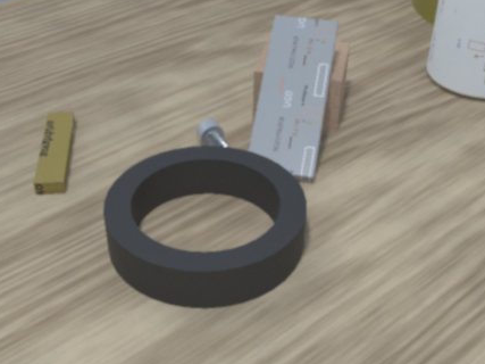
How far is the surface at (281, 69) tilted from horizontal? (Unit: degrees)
32
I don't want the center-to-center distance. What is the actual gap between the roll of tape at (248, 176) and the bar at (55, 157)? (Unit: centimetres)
3.8
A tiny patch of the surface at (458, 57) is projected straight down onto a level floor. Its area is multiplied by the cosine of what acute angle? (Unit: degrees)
90
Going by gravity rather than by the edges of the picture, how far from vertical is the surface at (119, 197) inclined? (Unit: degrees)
90
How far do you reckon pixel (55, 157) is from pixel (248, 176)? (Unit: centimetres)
11.6
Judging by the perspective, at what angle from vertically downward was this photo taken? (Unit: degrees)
54
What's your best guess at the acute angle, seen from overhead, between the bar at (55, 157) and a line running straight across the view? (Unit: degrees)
84
